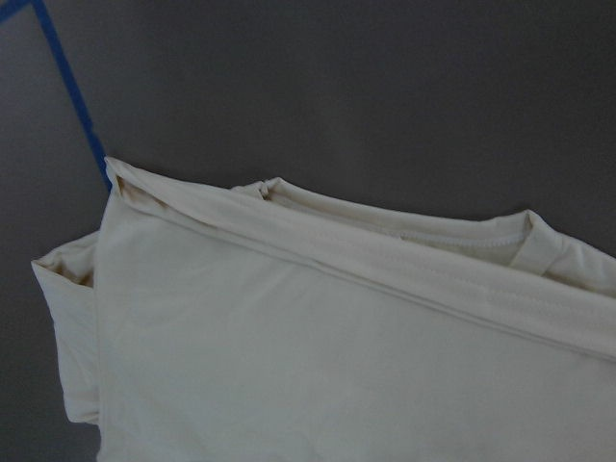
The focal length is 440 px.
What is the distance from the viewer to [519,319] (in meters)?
0.269

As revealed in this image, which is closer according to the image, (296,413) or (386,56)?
(386,56)

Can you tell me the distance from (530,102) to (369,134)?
0.090 m

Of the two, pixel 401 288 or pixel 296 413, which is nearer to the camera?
pixel 401 288

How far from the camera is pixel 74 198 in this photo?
0.344 m

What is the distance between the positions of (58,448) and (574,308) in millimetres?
442

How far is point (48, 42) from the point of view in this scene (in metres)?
0.319

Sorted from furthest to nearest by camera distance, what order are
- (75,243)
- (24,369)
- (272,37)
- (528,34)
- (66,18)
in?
(24,369)
(75,243)
(66,18)
(272,37)
(528,34)

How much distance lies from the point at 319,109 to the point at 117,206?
0.168m

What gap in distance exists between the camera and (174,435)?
35.0 cm

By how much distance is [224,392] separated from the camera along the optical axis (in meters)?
0.340

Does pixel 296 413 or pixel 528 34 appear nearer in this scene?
pixel 528 34

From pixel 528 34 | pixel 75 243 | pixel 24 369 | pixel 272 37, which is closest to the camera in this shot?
pixel 528 34

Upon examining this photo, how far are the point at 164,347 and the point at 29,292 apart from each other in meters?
0.137

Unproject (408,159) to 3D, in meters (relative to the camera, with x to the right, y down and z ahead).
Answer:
(0.060, -0.043, 0.269)

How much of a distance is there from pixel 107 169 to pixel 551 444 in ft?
1.155

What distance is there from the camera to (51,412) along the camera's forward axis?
1.316ft

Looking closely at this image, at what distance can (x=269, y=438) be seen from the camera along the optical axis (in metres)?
0.336

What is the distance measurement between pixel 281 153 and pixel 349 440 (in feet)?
0.679

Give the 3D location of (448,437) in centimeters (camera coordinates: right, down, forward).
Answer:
(9.3, 13.9, 29.8)

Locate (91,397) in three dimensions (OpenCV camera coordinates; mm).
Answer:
(-182, 141, 372)

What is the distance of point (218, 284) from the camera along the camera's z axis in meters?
0.320

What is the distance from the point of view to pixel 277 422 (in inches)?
13.05
